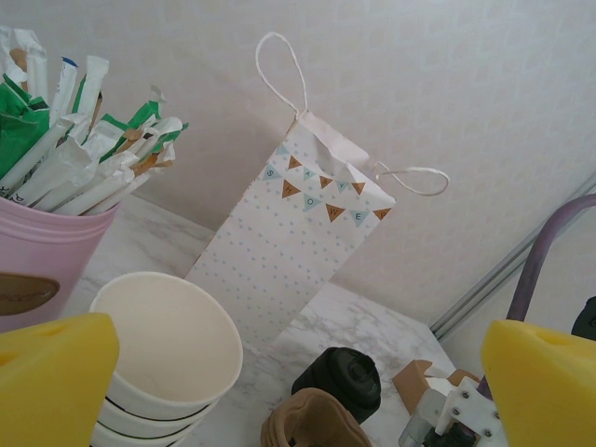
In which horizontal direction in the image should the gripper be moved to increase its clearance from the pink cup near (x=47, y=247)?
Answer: right
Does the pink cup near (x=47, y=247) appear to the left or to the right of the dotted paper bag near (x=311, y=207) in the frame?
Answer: left
